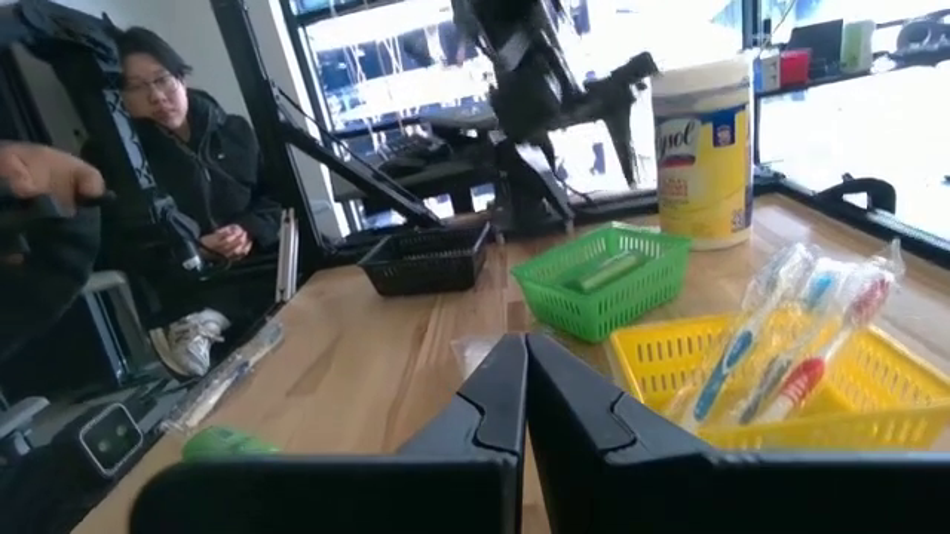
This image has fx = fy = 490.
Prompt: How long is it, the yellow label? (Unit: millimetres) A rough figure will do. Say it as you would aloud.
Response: One hundred forty-one millimetres.

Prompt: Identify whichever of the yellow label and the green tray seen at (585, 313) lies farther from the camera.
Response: The yellow label.

